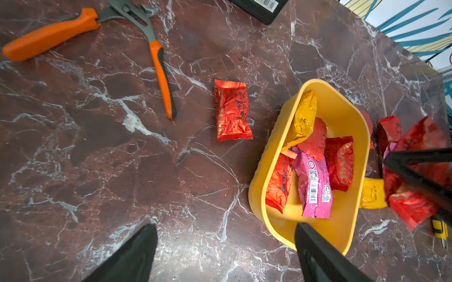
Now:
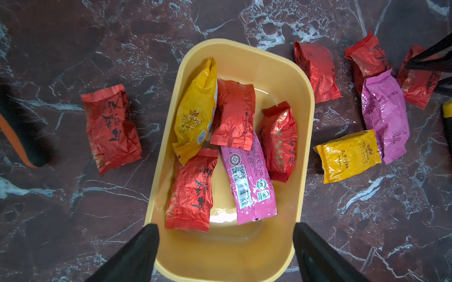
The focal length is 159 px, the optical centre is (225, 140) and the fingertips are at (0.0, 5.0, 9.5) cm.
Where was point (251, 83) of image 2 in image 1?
[320, 117]
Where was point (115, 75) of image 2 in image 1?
[234, 75]
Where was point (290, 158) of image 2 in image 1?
[350, 176]
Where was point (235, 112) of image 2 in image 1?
[315, 131]
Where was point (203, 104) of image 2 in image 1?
[309, 117]
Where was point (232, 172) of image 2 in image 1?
[309, 172]
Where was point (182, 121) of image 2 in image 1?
[299, 122]
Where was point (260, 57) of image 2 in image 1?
[342, 102]
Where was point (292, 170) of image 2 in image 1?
[349, 185]
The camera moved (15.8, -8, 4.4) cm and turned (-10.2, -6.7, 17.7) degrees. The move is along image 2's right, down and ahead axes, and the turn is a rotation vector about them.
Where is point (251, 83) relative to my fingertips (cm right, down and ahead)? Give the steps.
Match in image 1: (320, 117)
Lens distortion: small
Corrected for the turn = (320, 117) rotated by (10.2, 6.7, -17.7) degrees = (336, 48)
Parallax in x = 336 − 251 = 85 px
Pixels from centre = 336 − 225 = 111 px
Depth = (focal length × move right − pixels from centre × move ahead) ÷ parallax = (159 × 15.8 − 111 × 4.4) ÷ 85 = (2512.2 − 488.4) ÷ 85 = 2023.8 ÷ 85 = 23.8 cm
Right of the camera ≈ 3.9 cm
Down from the camera ≈ -8.0 cm
Offset = (right, down, depth) − fingertips = (3.9, -8.0, 23.8) − (0.0, 5.0, 9.5) = (3.9, -13.0, 14.3) cm
Would the fingertips close on that exact spot? no
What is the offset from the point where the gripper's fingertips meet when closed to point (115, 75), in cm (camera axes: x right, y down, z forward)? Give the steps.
Match in image 1: (234, 75)
Lens distortion: small
Corrected for the turn = (234, 75) rotated by (10.2, 6.7, -17.7) degrees = (227, 36)
Parallax in x = 227 − 115 = 112 px
Pixels from centre = 227 − 225 = 2 px
Depth = (focal length × move right − pixels from centre × move ahead) ÷ parallax = (159 × 15.8 − 2 × 4.4) ÷ 112 = (2512.2 − 8.8) ÷ 112 = 2503.4 ÷ 112 = 22.4 cm
Right of the camera ≈ -15.7 cm
Down from the camera ≈ -8.7 cm
Offset = (right, down, depth) − fingertips = (-15.7, -8.7, 22.4) − (0.0, 5.0, 9.5) = (-15.7, -13.7, 12.9) cm
Would the fingertips close on that exact spot? no
